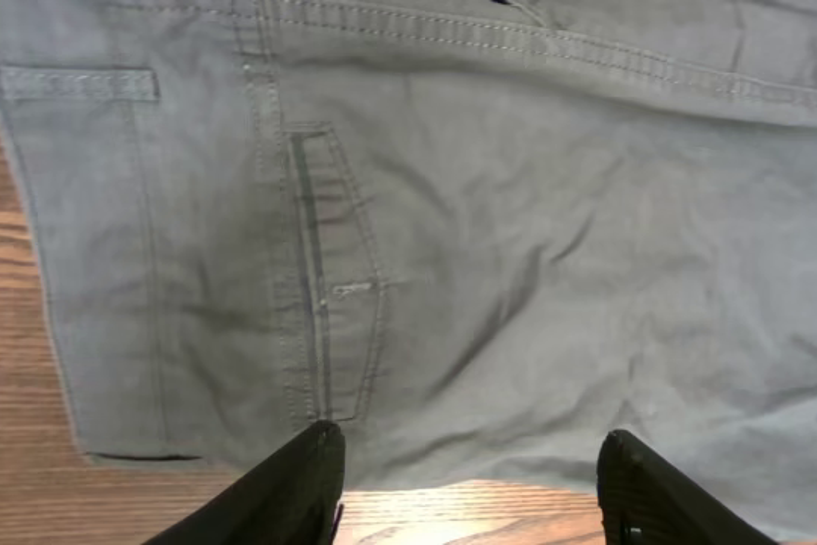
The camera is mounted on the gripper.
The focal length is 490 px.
you're the gripper. is the grey cloth located at (x=481, y=227) less than 8 centimeters from your fingertips? True or false?

false

